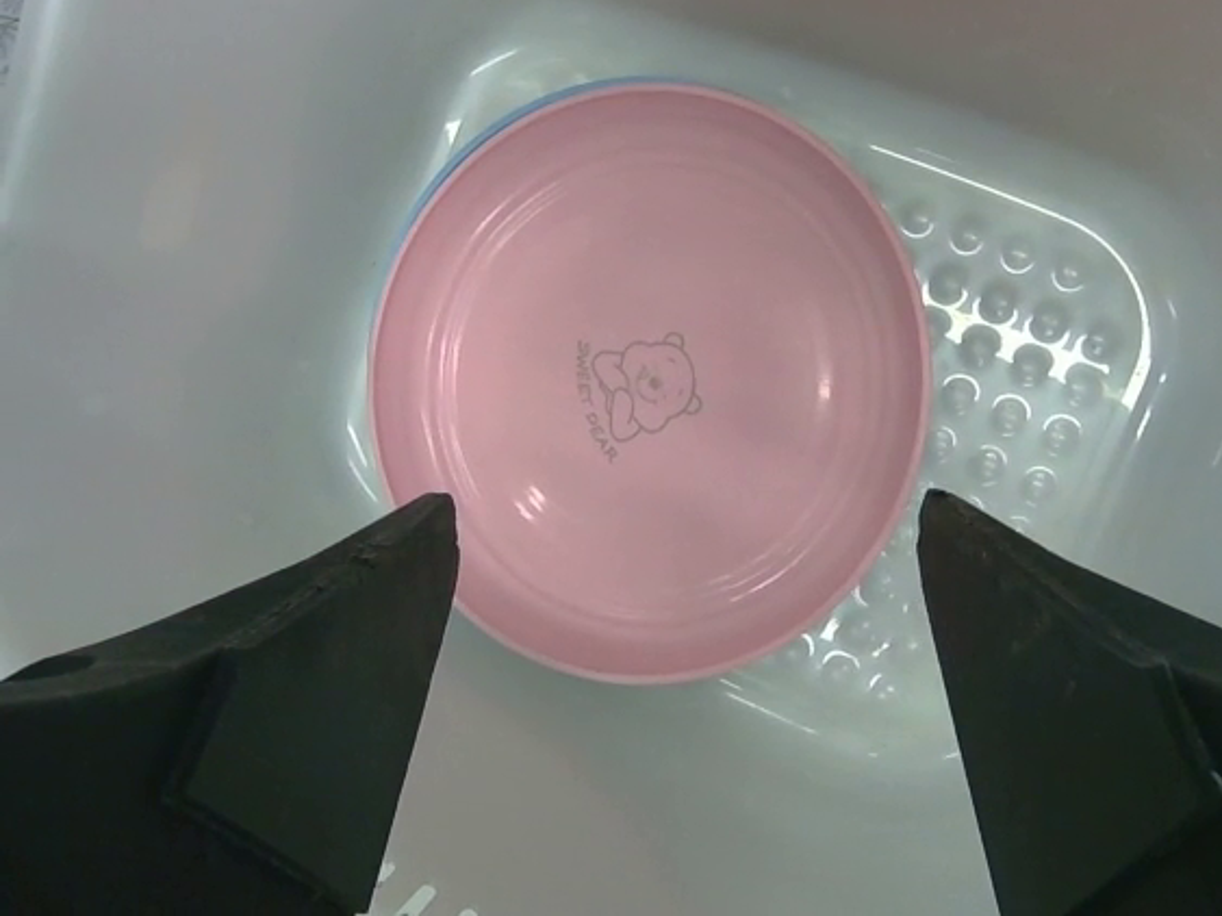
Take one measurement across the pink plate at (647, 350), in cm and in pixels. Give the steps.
True size ≈ 19.8 cm
Opposite edges: (503, 129), (803, 628)
Size in the image = √((803 − 503)² + (628 − 129)²) = 582 px
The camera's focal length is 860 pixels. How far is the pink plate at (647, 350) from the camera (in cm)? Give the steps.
Distance = focal length × true size ÷ size in the image = 860 × 19.8 ÷ 582 = 29.3 cm
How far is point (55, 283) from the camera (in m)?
0.233
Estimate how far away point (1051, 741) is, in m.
0.094
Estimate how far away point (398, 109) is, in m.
0.317
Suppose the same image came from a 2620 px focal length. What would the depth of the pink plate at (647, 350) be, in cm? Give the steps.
Distance = focal length × true size ÷ size in the image = 2620 × 19.8 ÷ 582 = 89.1 cm
